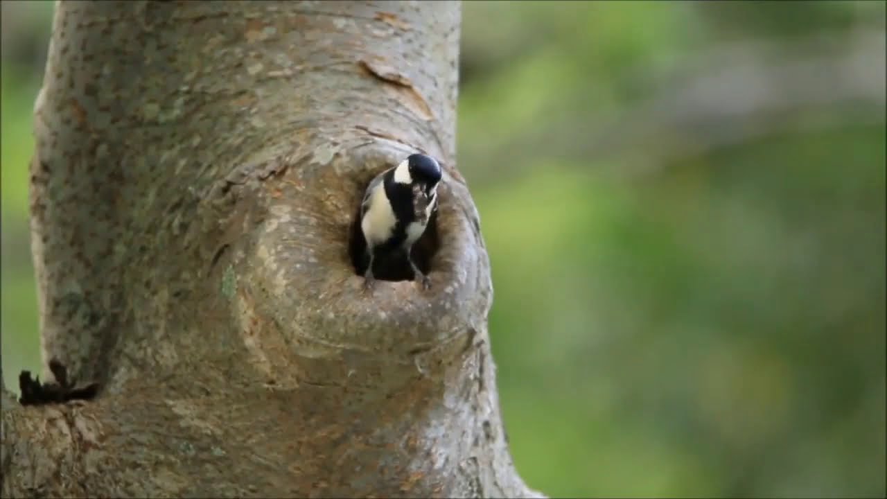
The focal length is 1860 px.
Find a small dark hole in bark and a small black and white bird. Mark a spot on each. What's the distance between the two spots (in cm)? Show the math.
Small dark hole in bark: pixel (396, 258), depth ≈ 126.2 cm
Small black and white bird: pixel (399, 211), depth ≈ 122.9 cm
Difference across the image ≈ 3.2 cm
Depth difference = 126.2 - 122.9 = 3.3 cm
Straight-line distance = √(difference across the image² + depth difference²) = √(3.2² + 3.3²) = 4.6 cm
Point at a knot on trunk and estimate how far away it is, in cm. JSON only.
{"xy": [329, 287], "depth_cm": 122.2}
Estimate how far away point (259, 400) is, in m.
1.304
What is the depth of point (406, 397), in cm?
126.8
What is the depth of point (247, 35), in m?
1.448
